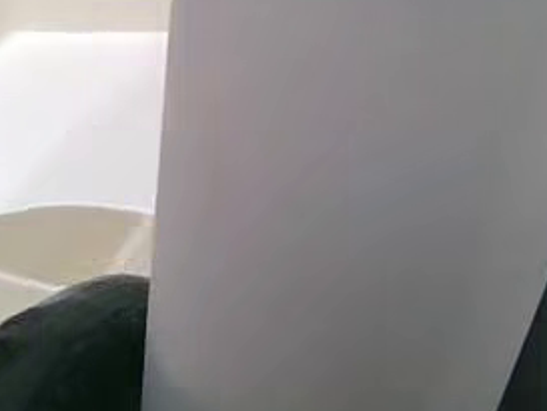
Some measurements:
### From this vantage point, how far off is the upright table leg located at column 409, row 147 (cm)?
Approx. 6.0 centimetres.

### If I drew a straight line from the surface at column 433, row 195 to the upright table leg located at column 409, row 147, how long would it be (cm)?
Approx. 0.4 centimetres.

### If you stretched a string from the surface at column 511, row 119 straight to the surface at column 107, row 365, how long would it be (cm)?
Approx. 4.3 centimetres.

